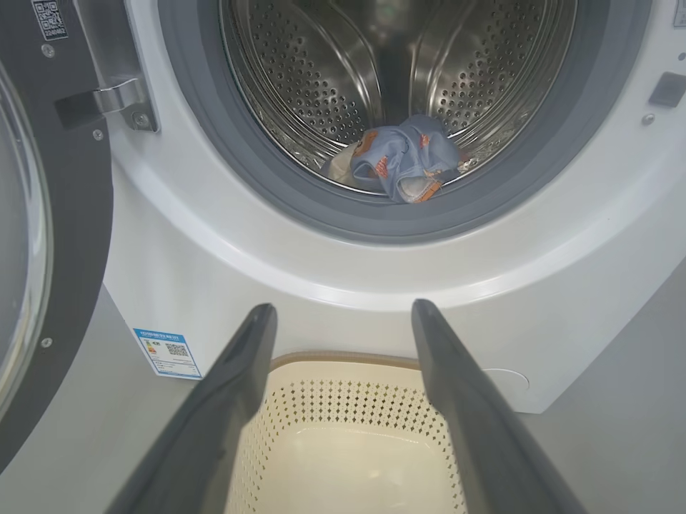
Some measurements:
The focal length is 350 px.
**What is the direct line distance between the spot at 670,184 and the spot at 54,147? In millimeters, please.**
Around 417 mm, point to point.

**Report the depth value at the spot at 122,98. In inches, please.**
It's about 9.4 in away.

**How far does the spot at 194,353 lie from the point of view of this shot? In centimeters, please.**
The spot at 194,353 sits about 46.1 cm away.

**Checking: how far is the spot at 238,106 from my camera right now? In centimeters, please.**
28.2 cm.

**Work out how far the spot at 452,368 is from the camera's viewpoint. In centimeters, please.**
Maybe 7.6 cm.

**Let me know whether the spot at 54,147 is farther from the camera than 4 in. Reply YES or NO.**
YES

